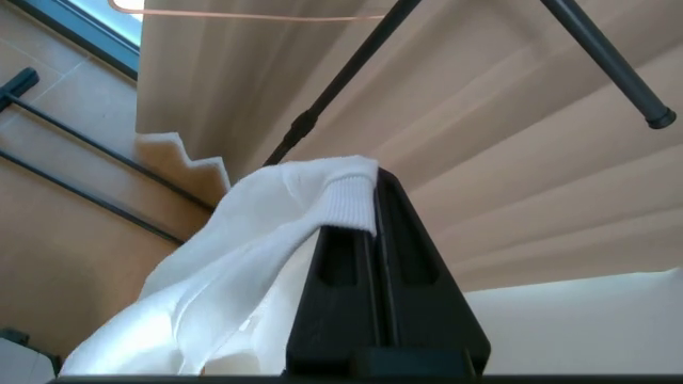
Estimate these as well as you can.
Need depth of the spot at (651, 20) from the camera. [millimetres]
523
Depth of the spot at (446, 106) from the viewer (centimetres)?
76
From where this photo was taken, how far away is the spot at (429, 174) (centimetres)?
95
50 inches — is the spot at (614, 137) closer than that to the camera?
yep
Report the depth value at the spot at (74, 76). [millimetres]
1191
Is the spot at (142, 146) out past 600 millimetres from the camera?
yep
